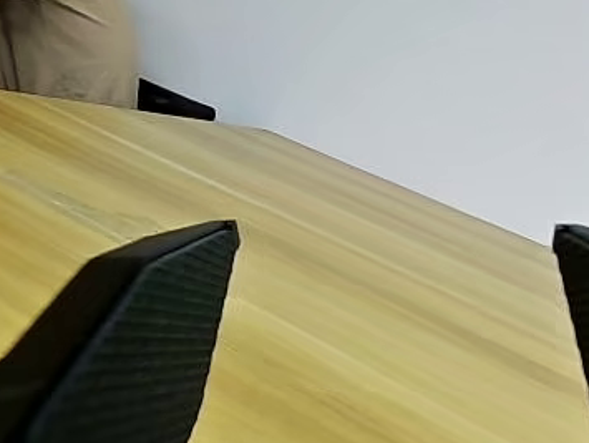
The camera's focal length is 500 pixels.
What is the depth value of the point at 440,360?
12.9 in.
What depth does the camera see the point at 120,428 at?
2.7 in.
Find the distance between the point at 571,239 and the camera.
3.3 in.
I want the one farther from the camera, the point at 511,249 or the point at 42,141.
The point at 511,249.
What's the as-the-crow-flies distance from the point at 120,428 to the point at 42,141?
19.8 in.
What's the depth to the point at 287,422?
9.2 in.
